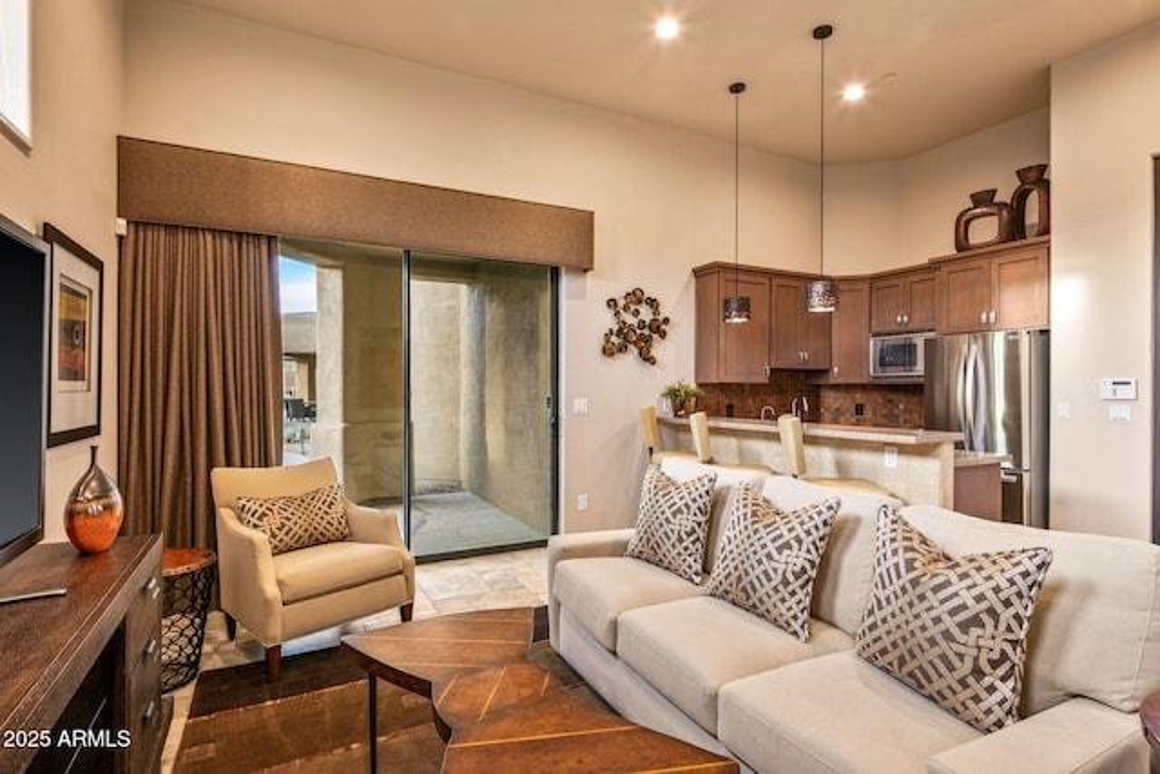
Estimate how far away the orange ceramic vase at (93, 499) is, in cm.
186.4
